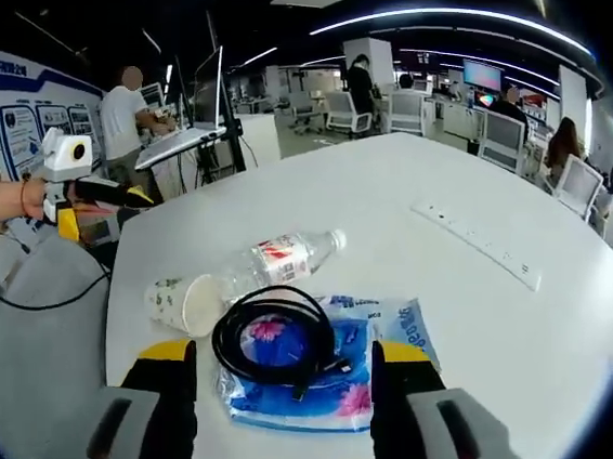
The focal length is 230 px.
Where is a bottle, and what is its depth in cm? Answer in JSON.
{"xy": [284, 259], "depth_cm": 26.1}
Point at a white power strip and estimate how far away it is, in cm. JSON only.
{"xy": [438, 214], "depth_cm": 35.4}
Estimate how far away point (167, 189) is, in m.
1.872
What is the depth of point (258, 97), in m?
4.690
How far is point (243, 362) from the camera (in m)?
0.173
